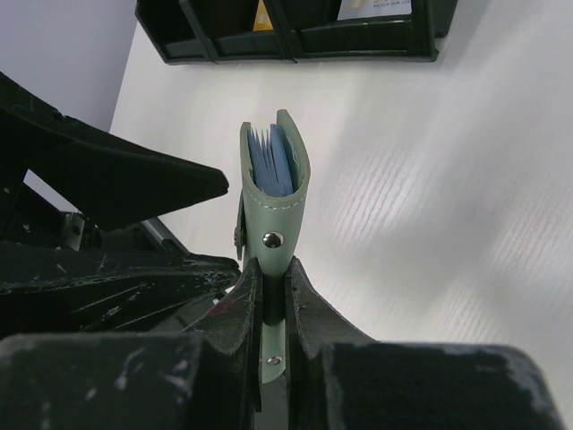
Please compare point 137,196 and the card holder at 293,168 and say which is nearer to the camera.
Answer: the card holder at 293,168
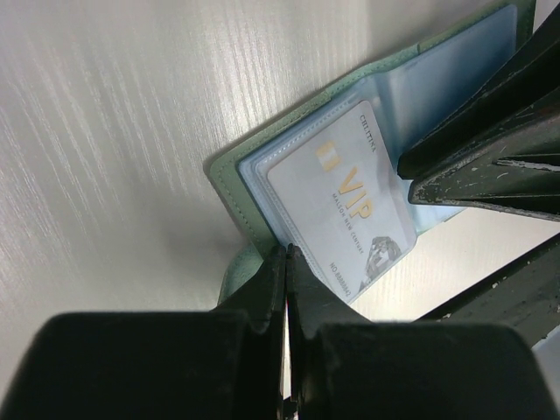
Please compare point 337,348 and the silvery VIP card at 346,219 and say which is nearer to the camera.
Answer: point 337,348
